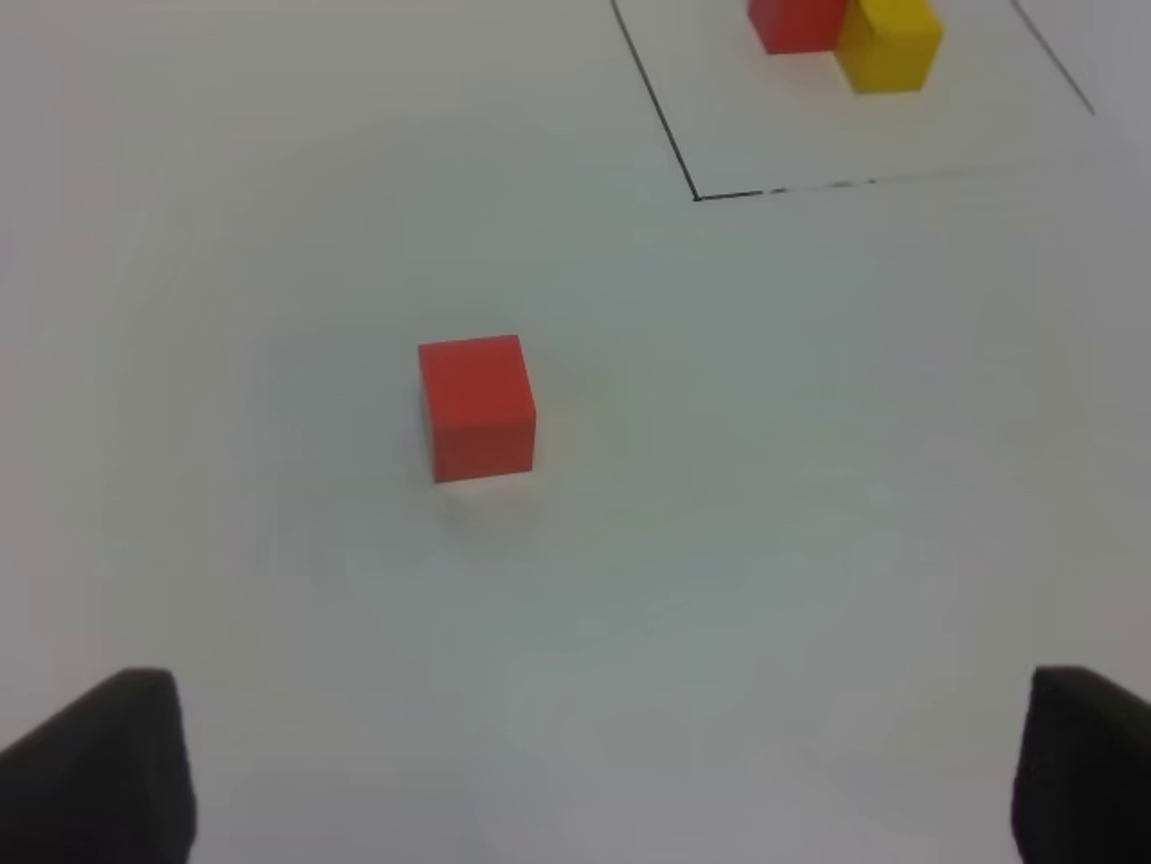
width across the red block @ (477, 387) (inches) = 1.6
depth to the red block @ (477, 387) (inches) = 16.2
